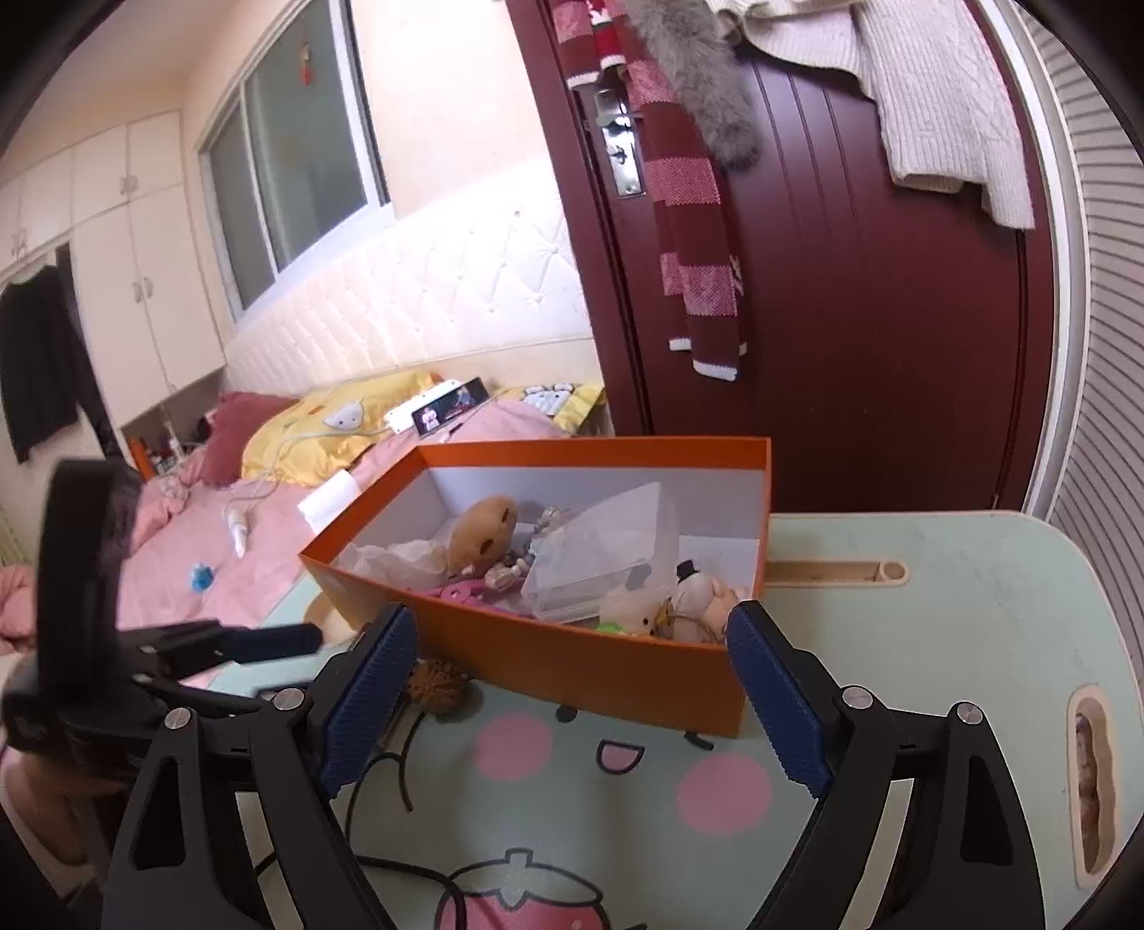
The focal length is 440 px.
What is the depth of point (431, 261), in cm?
80.1
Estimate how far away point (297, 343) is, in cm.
117.4
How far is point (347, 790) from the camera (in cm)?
15.5
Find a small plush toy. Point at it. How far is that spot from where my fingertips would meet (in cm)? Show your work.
Where the fingertips would meet: pixel (574, 608), depth ≈ 12.9 cm
Small plush toy: pixel (482, 534), depth ≈ 25.0 cm
Ahead = object depth - fingertip depth = 25.0 - 12.9 = 12.1 cm
Right of the fingertips ≈ -5.2 cm
Down from the fingertips ≈ -0.9 cm
Distance = √(ahead² + right² + down²) = √(12.1² + (-5.2)² + (-0.9)²) = 13.2 cm
